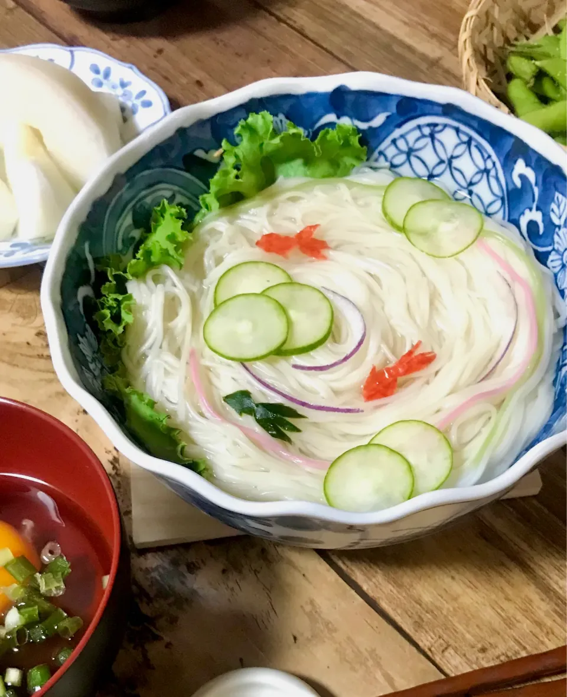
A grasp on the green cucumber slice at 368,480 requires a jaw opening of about 4 cm.
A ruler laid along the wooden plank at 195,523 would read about 19 cm.
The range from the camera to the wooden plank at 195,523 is 47 cm.
